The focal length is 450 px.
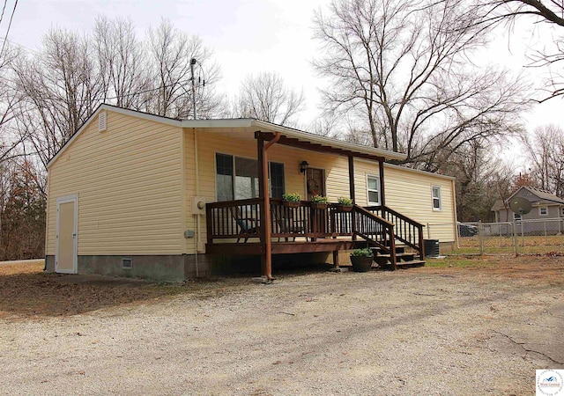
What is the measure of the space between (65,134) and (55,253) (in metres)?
13.1

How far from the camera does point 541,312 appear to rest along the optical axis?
17.7ft

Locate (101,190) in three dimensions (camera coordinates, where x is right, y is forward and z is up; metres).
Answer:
(-4.75, 11.82, 0.20)

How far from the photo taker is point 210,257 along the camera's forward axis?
9914 mm

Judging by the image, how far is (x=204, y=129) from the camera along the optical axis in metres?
9.90

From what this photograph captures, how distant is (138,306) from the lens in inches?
281

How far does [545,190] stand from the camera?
4709 cm

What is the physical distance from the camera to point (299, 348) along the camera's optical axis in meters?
4.41

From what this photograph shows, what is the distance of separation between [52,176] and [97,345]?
10393mm

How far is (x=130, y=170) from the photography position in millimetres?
10984

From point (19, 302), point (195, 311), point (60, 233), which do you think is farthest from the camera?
point (60, 233)

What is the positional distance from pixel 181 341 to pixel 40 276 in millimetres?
9033

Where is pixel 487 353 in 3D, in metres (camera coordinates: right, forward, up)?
(1.84, 4.00, -1.39)

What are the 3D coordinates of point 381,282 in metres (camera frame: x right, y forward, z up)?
(1.82, 8.23, -1.54)

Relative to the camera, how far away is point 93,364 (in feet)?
13.9

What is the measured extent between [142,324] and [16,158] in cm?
2148

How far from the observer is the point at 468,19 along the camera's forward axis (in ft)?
34.4

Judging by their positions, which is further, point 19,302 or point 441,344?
point 19,302

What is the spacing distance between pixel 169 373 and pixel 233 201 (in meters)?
5.56

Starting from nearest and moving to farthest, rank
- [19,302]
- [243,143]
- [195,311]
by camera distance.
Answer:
[195,311], [19,302], [243,143]

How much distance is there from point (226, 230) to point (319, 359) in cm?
620

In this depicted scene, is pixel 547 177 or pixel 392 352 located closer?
pixel 392 352

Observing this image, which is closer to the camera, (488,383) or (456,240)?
(488,383)
